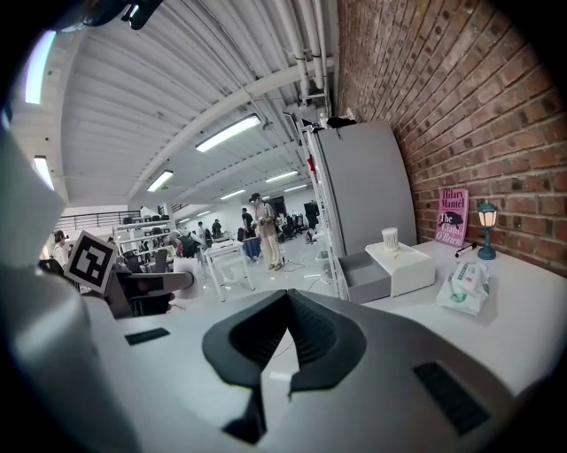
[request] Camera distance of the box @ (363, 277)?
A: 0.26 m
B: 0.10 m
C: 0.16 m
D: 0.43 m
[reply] D: 0.43 m
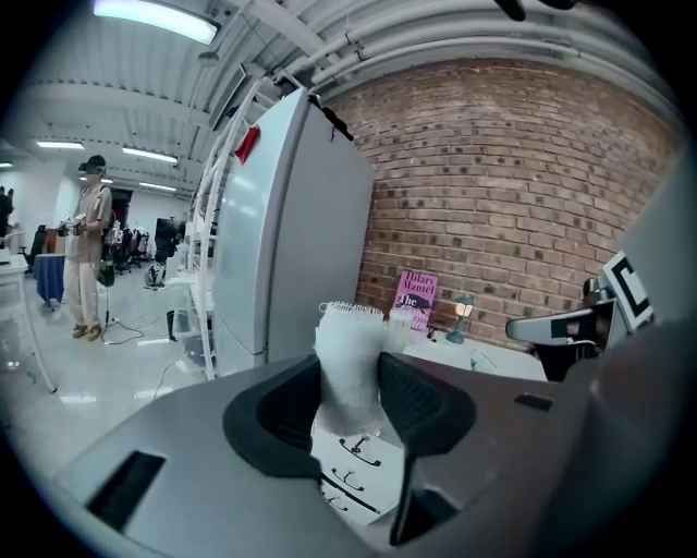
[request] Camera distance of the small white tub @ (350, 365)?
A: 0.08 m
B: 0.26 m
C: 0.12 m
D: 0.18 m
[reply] A: 0.08 m
